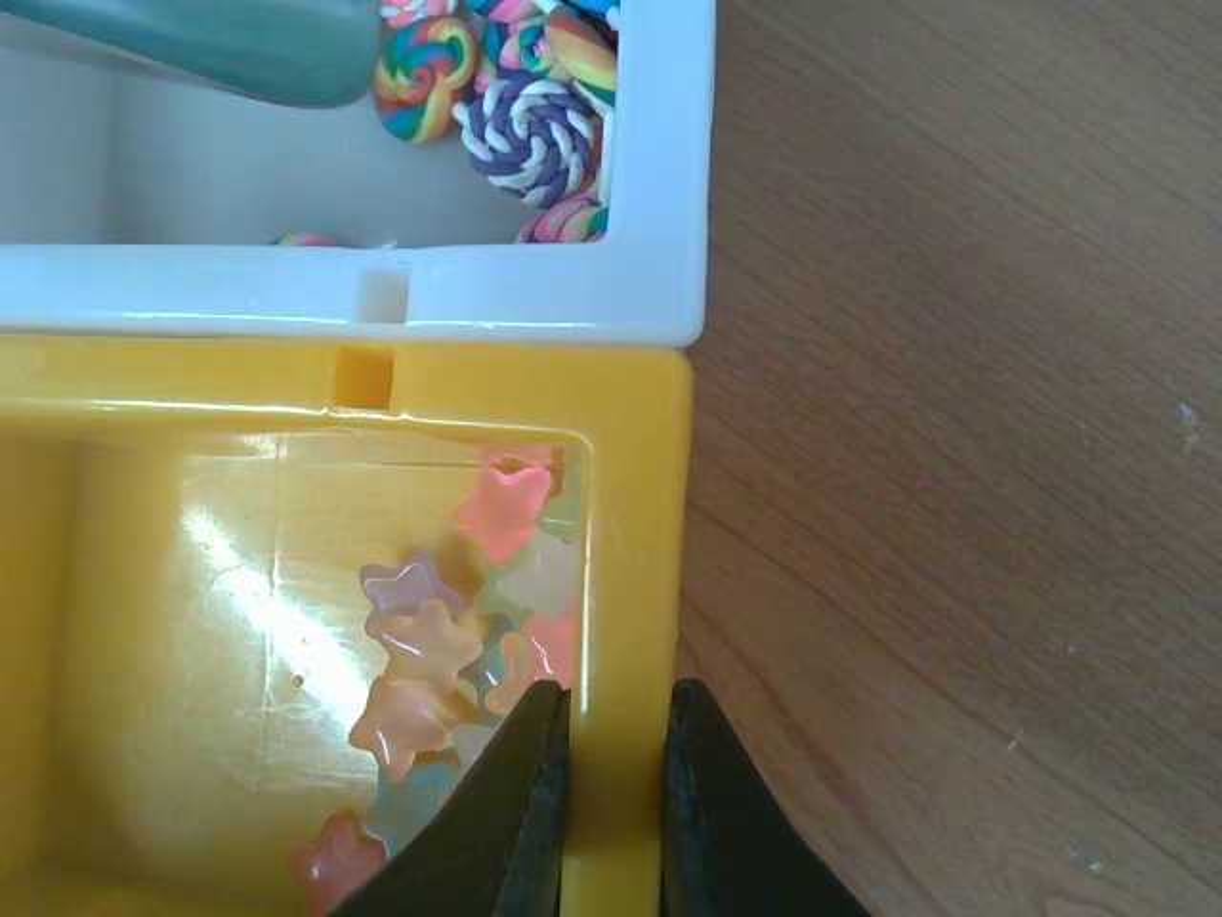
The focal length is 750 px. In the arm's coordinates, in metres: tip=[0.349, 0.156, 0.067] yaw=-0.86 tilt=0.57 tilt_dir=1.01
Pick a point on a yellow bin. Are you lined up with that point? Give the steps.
Yellow bin: pixel (201, 491)
Going straight down, the gripper lands at: (620, 722)
Error right in the image ~ -0.102 m
Error up in the image ~ 0.032 m
Image right, in the arm's axes = (cos(yaw), sin(yaw)) = (cos(-0.86), sin(-0.86)) = (0.652, -0.758)
Image up, in the arm's axes = (-sin(yaw), cos(yaw)) = (0.758, 0.652)
Move = error right * image right + error up * image up = -0.102 * (0.652, -0.758) + 0.032 * (0.758, 0.652) = (-0.042, 0.098) m
Target = tip + move = (0.349, 0.156) + (-0.042, 0.098) = (0.307, 0.254) m
Distance to move = sqrt((-0.042)**2 + 0.098**2) = 0.107 m
Lined up (within 0.02 m)? 0.107 >= 0.02, so no
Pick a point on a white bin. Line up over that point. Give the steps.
White bin: pixel (149, 186)
Going straight down, the gripper lands at: (620, 722)
Error right in the image ~ -0.123 m
Error up in the image ~ 0.105 m
Image right, in the arm's axes = (cos(yaw), sin(yaw)) = (cos(-0.86), sin(-0.86)) = (0.652, -0.758)
Image up, in the arm's axes = (-sin(yaw), cos(yaw)) = (0.758, 0.652)
Move = error right * image right + error up * image up = -0.123 * (0.652, -0.758) + 0.105 * (0.758, 0.652) = (-0.001, 0.162) m
Target = tip + move = (0.349, 0.156) + (-0.001, 0.162) = (0.348, 0.318) m
Distance to move = sqrt((-0.001)**2 + 0.162**2) = 0.162 m
Lined up before moving (within 0.02 m)? 0.162 >= 0.02, so no
